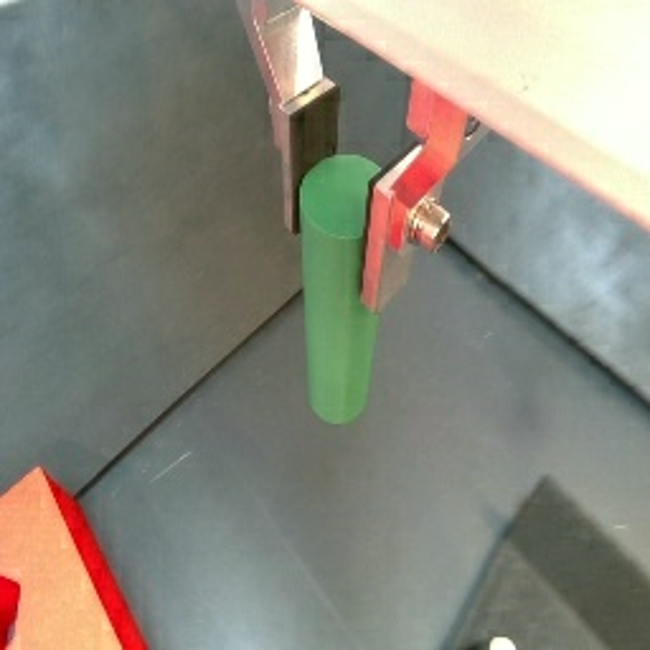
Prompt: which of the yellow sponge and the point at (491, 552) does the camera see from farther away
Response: Not visible.

